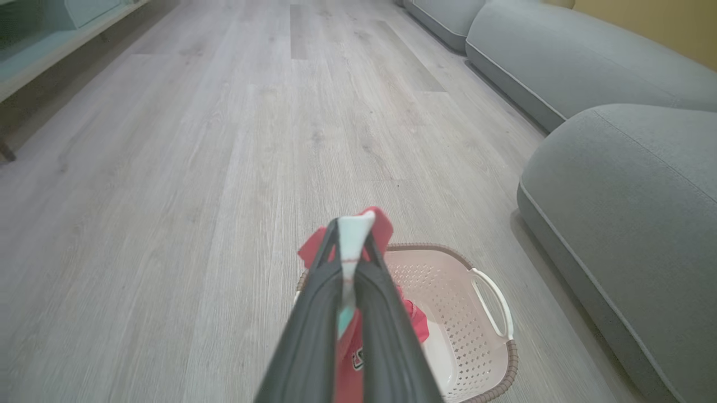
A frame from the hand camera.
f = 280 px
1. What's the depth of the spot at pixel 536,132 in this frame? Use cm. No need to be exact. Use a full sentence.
From the lens, the spot at pixel 536,132 is about 114 cm away.
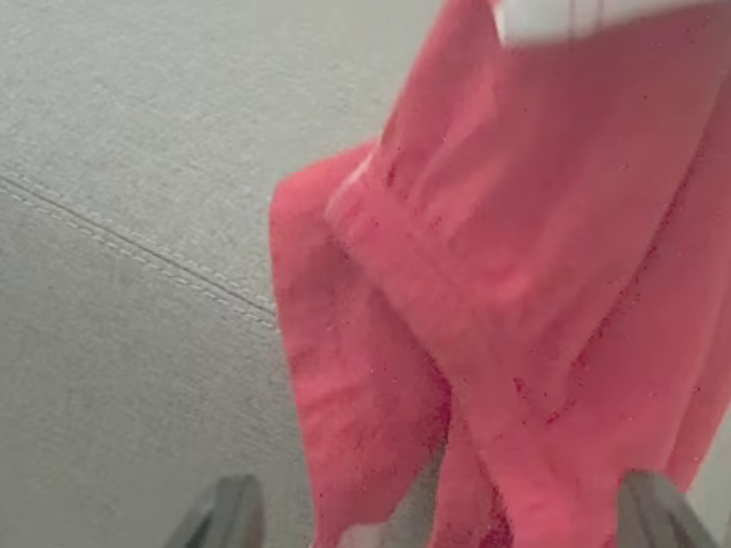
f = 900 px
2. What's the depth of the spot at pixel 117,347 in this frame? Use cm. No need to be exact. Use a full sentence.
From the lens, the spot at pixel 117,347 is about 39 cm away.
